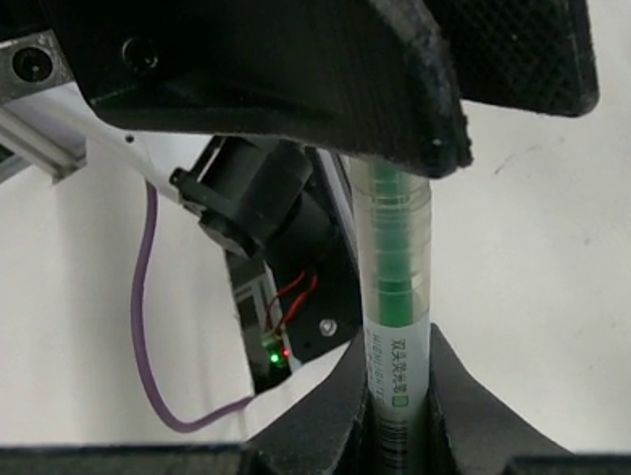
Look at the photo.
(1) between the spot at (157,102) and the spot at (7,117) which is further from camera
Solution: The spot at (7,117).
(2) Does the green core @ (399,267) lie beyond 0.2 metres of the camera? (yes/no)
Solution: No.
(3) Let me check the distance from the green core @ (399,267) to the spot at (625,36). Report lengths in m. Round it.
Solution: About 0.50 metres.
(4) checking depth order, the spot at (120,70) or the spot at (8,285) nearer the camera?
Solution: The spot at (120,70).
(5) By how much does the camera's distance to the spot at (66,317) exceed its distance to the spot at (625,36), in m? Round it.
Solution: About 0.17 metres.
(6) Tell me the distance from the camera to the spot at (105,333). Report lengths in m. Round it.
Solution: About 0.62 metres.
